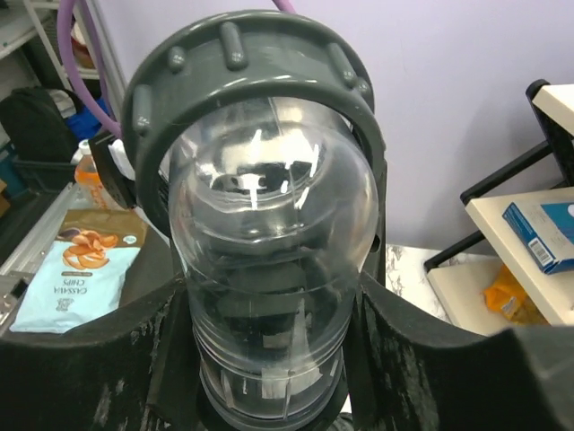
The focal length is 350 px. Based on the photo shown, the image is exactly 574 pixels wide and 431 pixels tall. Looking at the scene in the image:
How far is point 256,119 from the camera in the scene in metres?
0.084

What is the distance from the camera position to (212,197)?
83 millimetres

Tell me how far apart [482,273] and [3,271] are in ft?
3.348

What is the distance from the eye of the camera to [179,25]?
0.551 m

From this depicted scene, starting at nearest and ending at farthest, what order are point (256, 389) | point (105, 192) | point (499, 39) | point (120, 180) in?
point (256, 389)
point (120, 180)
point (499, 39)
point (105, 192)

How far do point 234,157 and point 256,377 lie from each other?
0.224 ft

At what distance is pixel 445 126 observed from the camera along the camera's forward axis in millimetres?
604

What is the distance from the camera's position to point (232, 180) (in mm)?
82

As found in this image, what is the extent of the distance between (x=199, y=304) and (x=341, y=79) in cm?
7.2

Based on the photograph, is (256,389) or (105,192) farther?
(105,192)

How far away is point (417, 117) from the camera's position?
1.967 ft

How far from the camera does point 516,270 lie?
0.500 meters

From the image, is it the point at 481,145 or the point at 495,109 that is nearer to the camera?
the point at 495,109

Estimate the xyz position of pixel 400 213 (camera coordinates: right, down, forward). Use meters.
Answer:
(0.246, -0.009, 0.780)

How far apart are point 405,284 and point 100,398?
74.3 cm

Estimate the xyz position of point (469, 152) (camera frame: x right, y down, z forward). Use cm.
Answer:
(32.7, -11.8, 63.5)

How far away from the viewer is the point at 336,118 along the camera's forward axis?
9.3 cm

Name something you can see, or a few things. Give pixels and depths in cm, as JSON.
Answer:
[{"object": "grey ribbed collar", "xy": [243, 54], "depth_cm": 8.1}]
